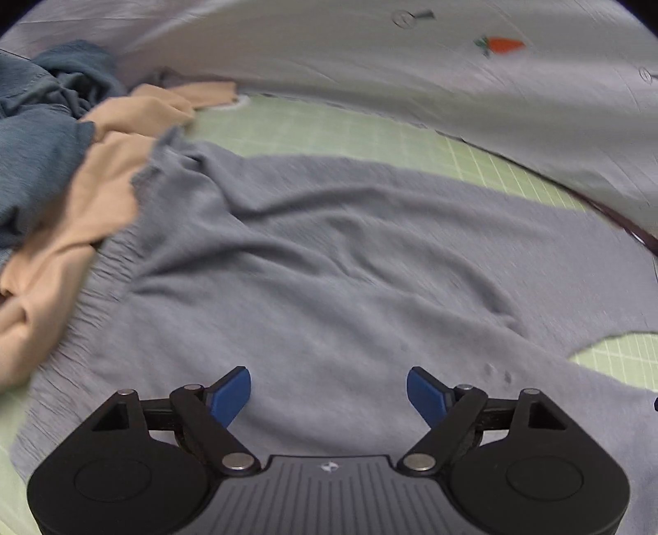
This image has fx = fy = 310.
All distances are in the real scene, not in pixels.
Find the distance between point 221,246 and point 205,175.

roughly 7.1 centimeters

Would you say point 261,274 or point 137,95 is farther from the camera?

point 137,95

From the camera, how far is point 165,66?

roughly 32.5 centimeters

Is distance camera to point 534,451 smaller than 2 centimeters? Return a boolean.

false

the depth at point 205,175?

roughly 22.0 centimeters

